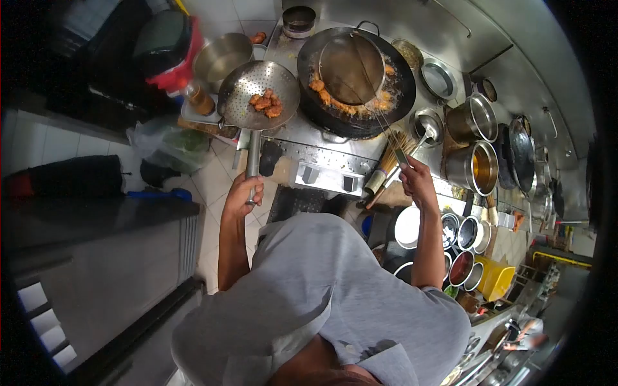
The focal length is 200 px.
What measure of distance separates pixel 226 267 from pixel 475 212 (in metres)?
1.097

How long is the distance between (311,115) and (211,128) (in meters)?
0.431

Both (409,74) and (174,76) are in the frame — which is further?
(174,76)

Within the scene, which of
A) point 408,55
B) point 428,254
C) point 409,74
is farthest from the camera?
point 408,55

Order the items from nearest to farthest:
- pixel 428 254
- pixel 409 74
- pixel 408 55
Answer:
pixel 428 254 < pixel 409 74 < pixel 408 55

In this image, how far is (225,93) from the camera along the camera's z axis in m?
0.539

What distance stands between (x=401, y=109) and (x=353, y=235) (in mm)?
518

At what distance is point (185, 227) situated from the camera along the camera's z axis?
109.1 cm

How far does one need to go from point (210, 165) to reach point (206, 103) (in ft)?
2.503

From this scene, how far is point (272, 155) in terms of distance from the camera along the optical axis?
2.429ft

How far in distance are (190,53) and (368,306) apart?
1.135 metres

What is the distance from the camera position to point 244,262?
0.462 meters

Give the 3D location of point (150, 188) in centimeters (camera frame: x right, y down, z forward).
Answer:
(-121.6, 4.0, 126.5)

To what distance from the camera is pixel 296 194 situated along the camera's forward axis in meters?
1.388

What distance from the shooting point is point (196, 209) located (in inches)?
50.12

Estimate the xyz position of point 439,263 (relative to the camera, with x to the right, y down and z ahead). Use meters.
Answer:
(0.331, 0.190, 0.355)

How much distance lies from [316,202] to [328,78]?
917 millimetres

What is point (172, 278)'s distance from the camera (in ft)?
3.239

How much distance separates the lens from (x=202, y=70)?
691 millimetres

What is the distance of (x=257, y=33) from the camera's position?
100.8cm

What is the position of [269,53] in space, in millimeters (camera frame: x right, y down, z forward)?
(-141, -584, 744)

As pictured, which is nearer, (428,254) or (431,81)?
(428,254)
